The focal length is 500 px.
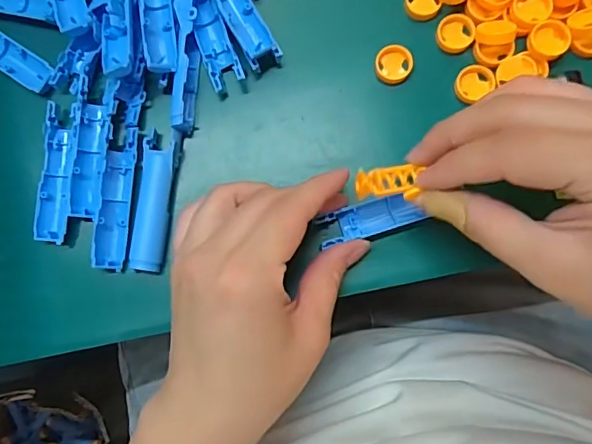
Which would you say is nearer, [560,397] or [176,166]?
[176,166]

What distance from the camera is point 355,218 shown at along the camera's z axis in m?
0.271

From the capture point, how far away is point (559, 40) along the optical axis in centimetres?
27.4

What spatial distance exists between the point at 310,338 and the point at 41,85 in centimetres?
20.6

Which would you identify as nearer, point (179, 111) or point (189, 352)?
point (189, 352)

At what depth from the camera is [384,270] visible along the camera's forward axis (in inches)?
11.00

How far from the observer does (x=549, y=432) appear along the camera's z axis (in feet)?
0.996

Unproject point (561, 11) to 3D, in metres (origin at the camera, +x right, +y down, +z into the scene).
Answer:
(0.141, -0.113, 0.280)

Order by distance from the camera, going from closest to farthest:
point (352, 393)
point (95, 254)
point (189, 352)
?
point (189, 352), point (95, 254), point (352, 393)

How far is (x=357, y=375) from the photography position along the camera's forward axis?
325mm

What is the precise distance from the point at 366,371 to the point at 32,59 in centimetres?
28.0

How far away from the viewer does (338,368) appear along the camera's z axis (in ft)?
1.084

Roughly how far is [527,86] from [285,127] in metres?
0.119

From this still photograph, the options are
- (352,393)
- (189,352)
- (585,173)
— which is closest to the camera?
(585,173)

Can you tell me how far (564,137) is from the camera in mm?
186

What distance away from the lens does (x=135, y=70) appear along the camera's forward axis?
0.265 metres

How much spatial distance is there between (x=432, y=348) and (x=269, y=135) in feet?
0.586

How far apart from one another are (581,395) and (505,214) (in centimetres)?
19.6

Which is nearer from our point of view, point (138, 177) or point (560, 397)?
point (138, 177)

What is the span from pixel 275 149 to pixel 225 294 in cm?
10.2

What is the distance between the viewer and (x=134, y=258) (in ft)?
0.865

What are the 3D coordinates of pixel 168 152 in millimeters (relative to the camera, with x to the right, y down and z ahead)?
(-70, -38, 267)

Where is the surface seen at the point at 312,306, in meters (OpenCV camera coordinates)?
(0.007, 0.039, 0.237)
